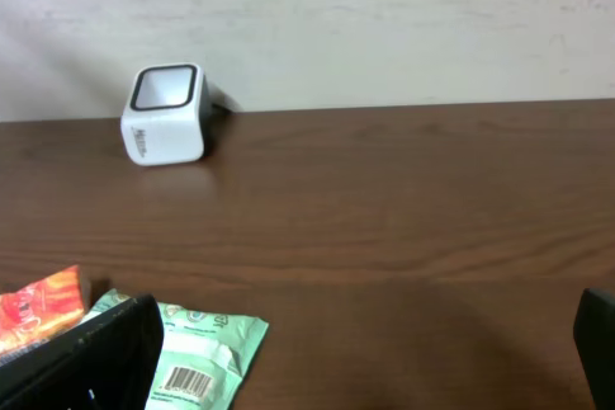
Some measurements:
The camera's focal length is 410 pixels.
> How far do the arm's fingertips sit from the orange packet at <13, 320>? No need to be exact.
0.29 m
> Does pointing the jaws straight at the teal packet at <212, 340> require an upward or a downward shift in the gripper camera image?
down
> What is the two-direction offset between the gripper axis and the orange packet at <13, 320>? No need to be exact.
0.23 m to the left, 0.12 m down
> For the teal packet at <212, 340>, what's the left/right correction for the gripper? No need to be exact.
0.09 m to the left
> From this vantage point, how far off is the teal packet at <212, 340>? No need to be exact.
0.25 m
